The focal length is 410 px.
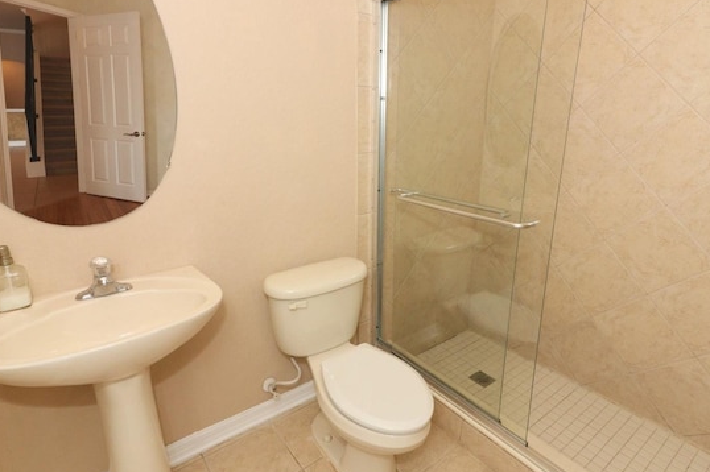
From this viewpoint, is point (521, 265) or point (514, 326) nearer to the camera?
point (514, 326)

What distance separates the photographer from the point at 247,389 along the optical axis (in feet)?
5.79

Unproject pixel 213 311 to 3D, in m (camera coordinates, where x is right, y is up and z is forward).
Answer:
(-0.40, -0.21, 1.19)

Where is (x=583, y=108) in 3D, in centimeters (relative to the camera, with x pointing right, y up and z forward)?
(102, 57, 181)

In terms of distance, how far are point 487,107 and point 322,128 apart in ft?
2.15

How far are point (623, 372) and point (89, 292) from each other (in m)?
2.14

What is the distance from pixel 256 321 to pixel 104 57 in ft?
3.50

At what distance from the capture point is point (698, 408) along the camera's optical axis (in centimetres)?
166

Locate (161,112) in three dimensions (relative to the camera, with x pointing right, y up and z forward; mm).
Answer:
(-627, 402, 1336)

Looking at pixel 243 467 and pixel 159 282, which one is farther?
pixel 243 467

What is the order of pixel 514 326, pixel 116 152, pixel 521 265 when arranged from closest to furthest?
1. pixel 116 152
2. pixel 514 326
3. pixel 521 265

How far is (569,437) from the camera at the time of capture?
1.68 metres

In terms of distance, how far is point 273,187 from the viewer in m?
1.61

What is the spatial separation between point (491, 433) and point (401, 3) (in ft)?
5.72

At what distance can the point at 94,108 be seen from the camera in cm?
126

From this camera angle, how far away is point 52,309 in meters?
1.18

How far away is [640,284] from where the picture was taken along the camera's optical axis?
175cm

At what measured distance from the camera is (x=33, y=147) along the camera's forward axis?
1.19 m

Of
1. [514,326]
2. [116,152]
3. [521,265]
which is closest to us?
[116,152]

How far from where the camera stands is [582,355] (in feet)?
6.55

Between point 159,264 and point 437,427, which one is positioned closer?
point 159,264

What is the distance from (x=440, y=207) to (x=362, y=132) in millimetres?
474

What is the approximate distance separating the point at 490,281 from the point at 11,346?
5.11 feet
